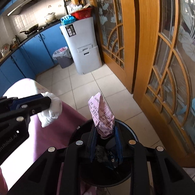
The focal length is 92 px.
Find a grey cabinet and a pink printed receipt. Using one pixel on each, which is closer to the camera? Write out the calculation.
Grey cabinet: at (84, 48), depth: about 90.2 cm
Pink printed receipt: at (101, 114), depth: about 11.8 cm
Comparison: 11.8 < 90.2
Closer to the camera: pink printed receipt
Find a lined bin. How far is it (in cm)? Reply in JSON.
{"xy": [63, 56], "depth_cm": 118.6}
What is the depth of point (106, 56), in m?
1.048
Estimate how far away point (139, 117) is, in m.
0.748
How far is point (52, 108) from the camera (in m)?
0.112
